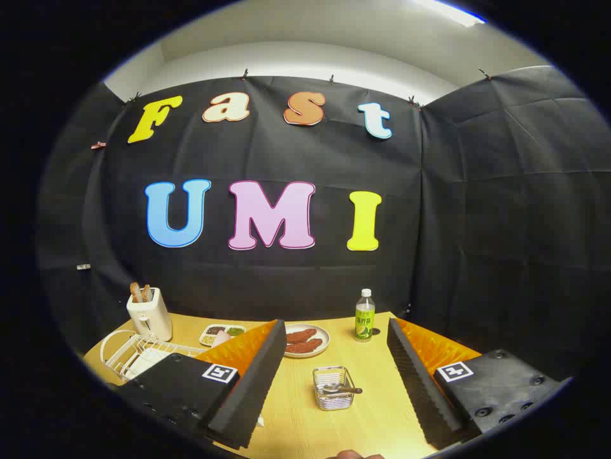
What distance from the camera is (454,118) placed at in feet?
2.333

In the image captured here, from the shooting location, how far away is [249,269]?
78.7 cm

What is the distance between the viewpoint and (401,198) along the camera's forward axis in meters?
0.920

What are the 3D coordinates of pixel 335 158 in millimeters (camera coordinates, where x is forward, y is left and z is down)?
(849, -118, -354)

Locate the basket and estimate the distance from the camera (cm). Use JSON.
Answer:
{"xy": [333, 387], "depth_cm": 32.8}

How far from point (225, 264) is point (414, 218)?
90.5 cm

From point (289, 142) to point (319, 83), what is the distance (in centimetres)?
45.1

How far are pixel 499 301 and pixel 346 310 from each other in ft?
2.240

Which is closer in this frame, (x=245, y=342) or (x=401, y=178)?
(x=245, y=342)

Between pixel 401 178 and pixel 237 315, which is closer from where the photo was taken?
pixel 237 315

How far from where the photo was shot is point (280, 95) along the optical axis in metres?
0.779

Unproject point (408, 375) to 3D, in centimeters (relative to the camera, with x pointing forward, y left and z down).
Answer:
(7.1, -4.8, 8.6)

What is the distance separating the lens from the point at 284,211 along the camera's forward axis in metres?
0.809

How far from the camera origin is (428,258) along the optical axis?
910mm

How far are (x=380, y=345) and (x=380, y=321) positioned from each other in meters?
0.178

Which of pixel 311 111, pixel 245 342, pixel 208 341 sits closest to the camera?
pixel 245 342

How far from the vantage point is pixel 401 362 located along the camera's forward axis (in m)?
0.087

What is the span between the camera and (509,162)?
1.552 feet
